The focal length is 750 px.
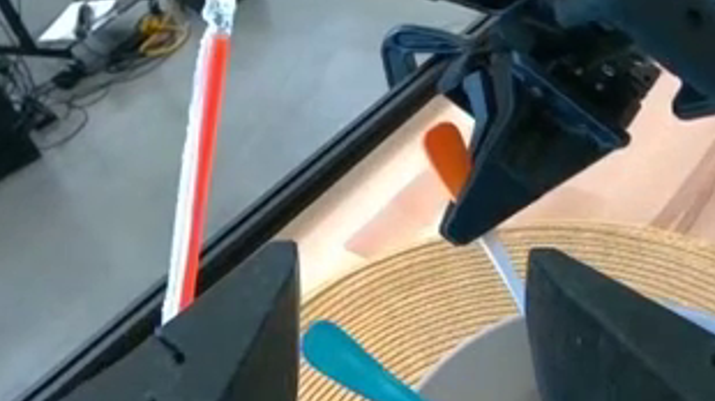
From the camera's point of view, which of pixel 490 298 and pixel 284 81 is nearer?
pixel 490 298

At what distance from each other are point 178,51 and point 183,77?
0.234 m

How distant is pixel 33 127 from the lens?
2778mm

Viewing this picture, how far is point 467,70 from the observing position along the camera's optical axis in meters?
0.376

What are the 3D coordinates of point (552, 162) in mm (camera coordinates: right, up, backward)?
(79, 16, -305)

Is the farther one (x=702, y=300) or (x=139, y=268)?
(x=139, y=268)

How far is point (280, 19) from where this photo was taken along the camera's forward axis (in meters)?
2.952

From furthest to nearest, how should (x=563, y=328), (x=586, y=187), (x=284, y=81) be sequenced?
(x=284, y=81) > (x=586, y=187) > (x=563, y=328)

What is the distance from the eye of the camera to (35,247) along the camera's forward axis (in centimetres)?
218.2

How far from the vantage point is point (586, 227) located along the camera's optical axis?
0.439 metres

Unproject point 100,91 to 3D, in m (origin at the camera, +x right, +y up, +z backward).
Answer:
(-1.017, 0.436, -2.919)

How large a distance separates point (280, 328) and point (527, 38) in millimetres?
249

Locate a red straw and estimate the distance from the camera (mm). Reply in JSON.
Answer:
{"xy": [194, 176], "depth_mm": 226}

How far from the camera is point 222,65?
218 mm

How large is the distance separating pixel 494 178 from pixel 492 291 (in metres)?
0.132

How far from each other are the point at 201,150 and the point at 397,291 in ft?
0.782

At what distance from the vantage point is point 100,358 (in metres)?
0.457

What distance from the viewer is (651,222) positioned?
1.414ft
